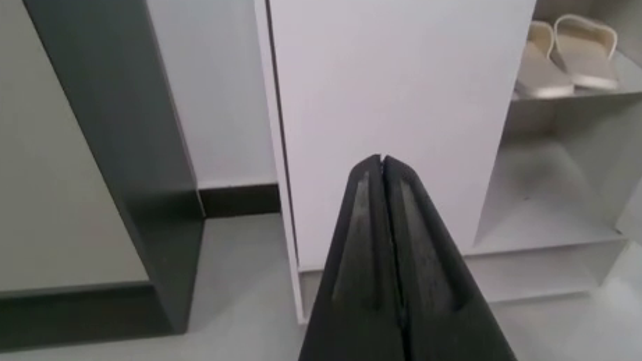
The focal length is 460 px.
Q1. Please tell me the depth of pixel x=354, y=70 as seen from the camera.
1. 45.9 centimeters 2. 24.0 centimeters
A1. 1

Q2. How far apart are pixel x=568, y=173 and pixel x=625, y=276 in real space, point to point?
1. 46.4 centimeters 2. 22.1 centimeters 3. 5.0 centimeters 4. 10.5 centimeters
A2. 2

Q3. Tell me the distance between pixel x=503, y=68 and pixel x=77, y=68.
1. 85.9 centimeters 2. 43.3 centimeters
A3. 2

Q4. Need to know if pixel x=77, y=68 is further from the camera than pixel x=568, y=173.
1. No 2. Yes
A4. 1

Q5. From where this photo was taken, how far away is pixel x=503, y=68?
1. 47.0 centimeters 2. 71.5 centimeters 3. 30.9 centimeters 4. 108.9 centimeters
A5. 1

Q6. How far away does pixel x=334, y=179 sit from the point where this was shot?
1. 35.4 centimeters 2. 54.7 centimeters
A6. 2

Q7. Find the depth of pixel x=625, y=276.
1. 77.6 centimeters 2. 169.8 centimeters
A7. 1

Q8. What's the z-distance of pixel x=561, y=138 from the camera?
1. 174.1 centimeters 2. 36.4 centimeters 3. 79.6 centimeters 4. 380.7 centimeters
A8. 3

